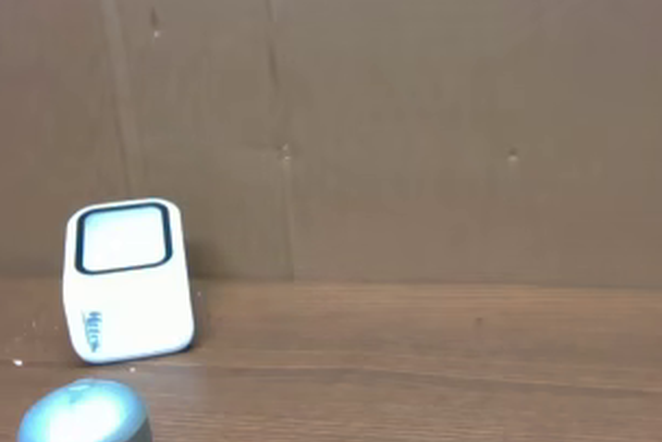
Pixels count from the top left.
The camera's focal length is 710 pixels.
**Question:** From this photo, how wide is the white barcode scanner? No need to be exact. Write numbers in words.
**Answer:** Three inches

